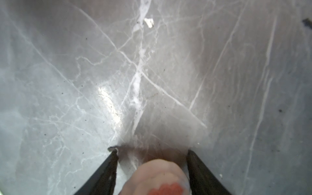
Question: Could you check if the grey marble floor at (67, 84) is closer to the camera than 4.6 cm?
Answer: no

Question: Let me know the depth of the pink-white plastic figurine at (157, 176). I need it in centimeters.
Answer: 7.1 cm

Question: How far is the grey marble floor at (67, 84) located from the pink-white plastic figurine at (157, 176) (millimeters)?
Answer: 97 mm

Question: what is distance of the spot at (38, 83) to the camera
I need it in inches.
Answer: 3.7 in

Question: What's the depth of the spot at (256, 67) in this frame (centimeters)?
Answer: 8.4 cm

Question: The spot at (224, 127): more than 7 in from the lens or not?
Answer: no

